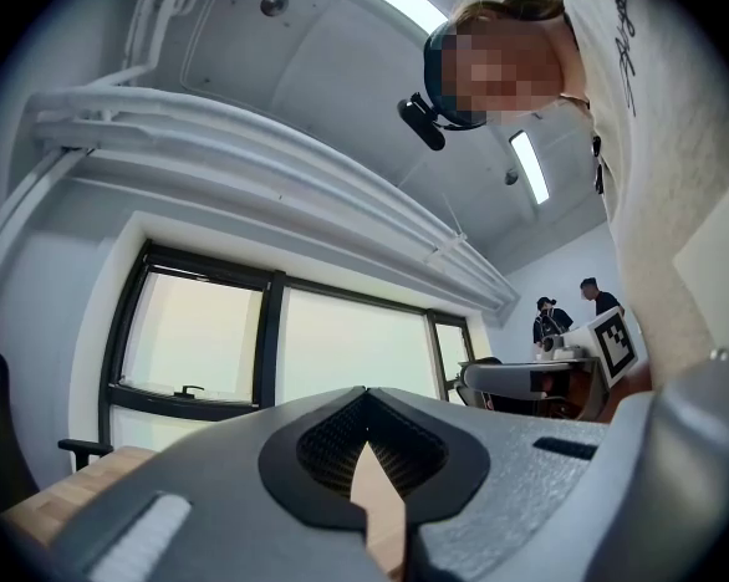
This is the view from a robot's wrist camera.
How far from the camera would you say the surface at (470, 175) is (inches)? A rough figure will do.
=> 83 inches
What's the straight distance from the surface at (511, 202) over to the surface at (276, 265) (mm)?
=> 3433 millimeters
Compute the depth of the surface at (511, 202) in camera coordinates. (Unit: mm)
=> 2400 millimeters
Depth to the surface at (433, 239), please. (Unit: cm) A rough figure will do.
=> 139 centimeters
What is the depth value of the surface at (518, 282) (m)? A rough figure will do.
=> 2.74 meters
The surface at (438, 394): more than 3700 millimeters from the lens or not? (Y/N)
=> N
